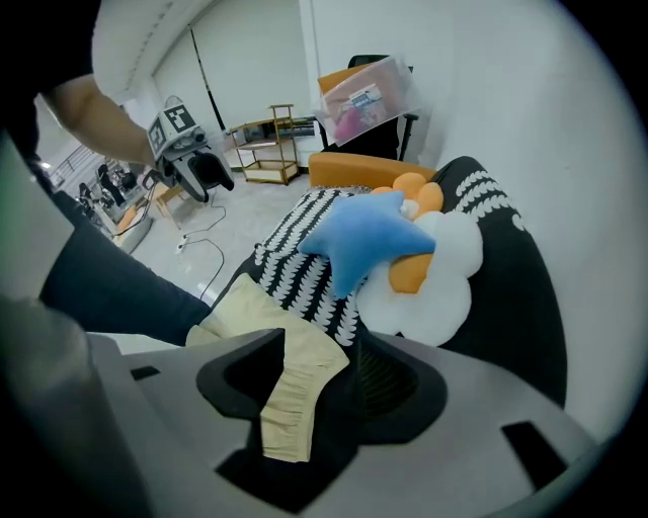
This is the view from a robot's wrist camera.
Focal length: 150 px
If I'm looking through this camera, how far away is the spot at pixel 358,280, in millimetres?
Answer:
326 mm.
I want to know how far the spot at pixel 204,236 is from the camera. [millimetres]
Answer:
1225 mm.
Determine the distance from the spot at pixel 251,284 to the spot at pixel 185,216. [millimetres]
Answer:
1975 mm.
